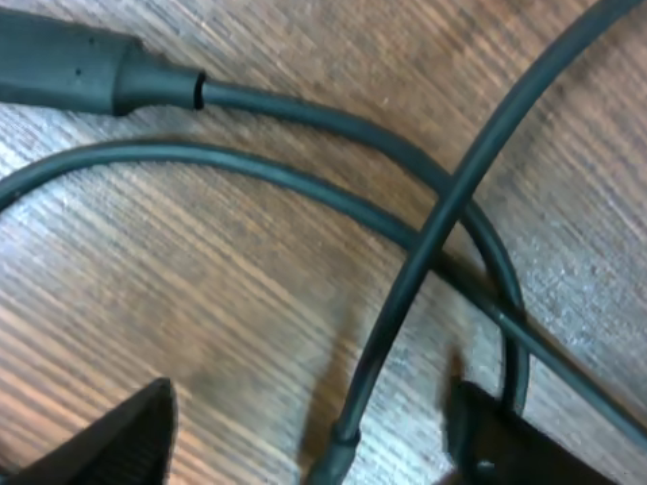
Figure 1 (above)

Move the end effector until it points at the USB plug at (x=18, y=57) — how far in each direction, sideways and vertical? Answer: left by 2.0 inches; up by 2.7 inches
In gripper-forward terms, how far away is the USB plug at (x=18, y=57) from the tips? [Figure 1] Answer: approximately 0.3 inches
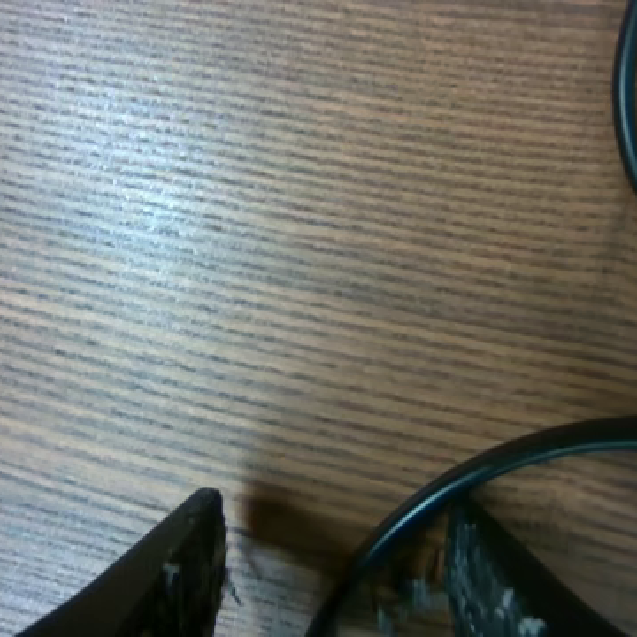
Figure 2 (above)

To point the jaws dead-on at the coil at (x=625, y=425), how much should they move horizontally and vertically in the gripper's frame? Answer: right by 1.9 inches; up by 0.6 inches
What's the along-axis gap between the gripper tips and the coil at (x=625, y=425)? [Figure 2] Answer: approximately 0.3 inches
